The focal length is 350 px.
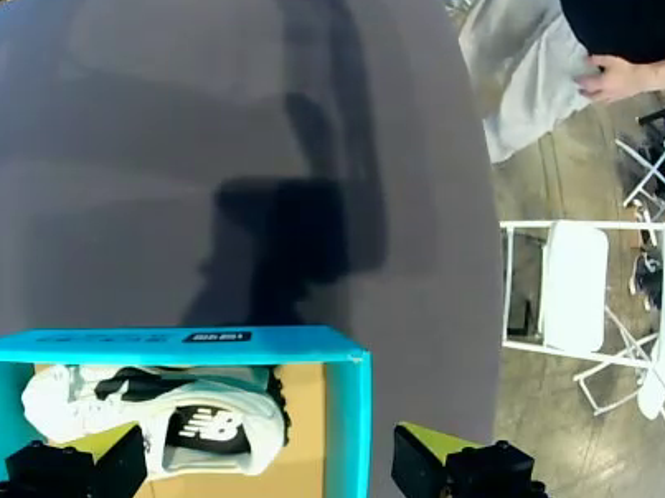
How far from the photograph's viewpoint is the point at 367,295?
14.95 inches

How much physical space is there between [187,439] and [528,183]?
1615 mm

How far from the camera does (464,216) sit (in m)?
0.416

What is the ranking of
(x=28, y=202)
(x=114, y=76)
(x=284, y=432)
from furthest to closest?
(x=114, y=76) > (x=28, y=202) > (x=284, y=432)

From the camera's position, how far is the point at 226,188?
0.362m

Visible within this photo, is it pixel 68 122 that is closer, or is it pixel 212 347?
pixel 212 347

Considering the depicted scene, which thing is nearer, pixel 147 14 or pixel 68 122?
pixel 68 122

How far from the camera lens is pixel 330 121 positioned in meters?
0.394

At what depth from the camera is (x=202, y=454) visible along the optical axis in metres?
0.259

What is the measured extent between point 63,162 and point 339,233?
0.347 m

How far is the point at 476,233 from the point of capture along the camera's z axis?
0.418 metres

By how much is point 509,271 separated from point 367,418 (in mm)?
1259

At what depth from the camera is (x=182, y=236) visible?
0.347 metres

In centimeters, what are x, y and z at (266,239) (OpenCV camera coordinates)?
(-6.9, -1.0, 36.4)

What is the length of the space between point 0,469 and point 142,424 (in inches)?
8.09

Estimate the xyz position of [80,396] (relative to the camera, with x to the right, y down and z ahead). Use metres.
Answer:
(-0.230, 0.132, 0.237)

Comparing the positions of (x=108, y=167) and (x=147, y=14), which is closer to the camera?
(x=108, y=167)

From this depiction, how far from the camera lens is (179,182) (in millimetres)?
352

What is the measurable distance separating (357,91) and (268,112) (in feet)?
0.377

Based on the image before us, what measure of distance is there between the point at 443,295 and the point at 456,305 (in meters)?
0.023

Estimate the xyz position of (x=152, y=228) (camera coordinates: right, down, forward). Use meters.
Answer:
(-0.192, -0.027, 0.341)

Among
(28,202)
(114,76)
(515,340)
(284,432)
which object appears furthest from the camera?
(515,340)

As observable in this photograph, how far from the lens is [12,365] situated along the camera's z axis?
247mm
